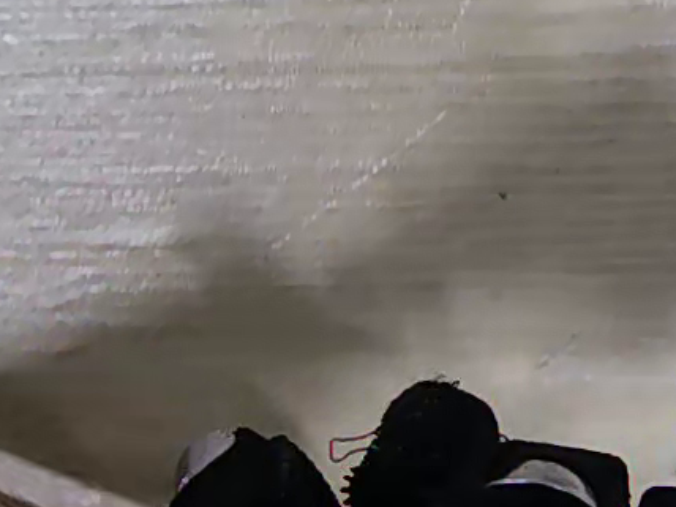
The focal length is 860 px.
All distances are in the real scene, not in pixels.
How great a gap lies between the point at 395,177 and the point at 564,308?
35 mm

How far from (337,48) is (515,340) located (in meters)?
0.058

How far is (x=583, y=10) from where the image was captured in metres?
0.096

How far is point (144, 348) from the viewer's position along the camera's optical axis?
154 millimetres

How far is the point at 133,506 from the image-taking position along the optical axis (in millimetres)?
202

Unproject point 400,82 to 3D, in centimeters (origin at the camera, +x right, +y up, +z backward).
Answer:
(0.8, 1.9, -10.7)

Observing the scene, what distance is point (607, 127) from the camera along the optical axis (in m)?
0.106

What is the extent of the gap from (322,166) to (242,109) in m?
0.012

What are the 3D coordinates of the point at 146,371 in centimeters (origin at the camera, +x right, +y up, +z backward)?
(-3.3, -2.2, -16.0)

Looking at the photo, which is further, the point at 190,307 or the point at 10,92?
the point at 190,307

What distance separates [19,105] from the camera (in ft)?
0.390

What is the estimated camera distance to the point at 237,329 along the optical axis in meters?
0.147

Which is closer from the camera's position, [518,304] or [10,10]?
[10,10]

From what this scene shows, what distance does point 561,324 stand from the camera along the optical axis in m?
0.135

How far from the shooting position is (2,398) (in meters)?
0.173

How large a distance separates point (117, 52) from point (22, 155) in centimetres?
2.4

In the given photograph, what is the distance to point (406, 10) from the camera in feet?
0.328

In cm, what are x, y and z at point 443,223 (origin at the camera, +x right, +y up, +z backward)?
(1.5, 0.4, -12.2)

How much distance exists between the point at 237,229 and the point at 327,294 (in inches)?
0.69
